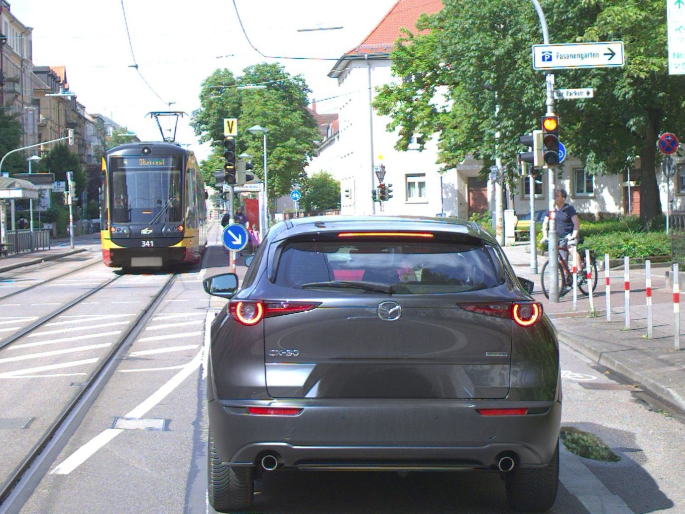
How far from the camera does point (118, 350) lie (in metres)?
19.2

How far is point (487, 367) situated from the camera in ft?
26.6

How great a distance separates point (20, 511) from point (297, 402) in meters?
1.74

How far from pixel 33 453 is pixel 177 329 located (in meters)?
11.6

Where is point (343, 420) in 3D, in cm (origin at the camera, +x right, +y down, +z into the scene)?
(1, 76, 803)

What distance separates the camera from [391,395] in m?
8.19

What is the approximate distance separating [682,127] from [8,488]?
44.7m

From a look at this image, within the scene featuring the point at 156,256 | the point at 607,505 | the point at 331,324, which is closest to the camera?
the point at 331,324

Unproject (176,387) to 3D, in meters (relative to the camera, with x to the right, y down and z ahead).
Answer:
(-1.48, 1.16, 15.26)

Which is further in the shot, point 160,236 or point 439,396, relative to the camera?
point 160,236

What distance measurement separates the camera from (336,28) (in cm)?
6246

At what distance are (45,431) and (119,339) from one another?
8.52 meters

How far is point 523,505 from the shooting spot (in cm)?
851

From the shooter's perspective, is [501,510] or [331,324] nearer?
[331,324]

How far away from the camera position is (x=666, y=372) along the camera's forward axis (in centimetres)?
1627

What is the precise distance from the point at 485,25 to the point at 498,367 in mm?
40687

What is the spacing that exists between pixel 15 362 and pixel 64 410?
4657mm

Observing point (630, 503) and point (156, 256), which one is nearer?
point (630, 503)

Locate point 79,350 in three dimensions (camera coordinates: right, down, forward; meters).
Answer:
(-2.95, 1.04, 19.21)

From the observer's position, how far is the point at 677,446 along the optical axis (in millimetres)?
11912

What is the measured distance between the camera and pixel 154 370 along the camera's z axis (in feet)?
54.4

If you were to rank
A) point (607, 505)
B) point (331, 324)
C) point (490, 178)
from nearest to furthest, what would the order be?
1. point (331, 324)
2. point (607, 505)
3. point (490, 178)

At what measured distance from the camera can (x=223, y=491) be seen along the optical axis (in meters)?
8.49
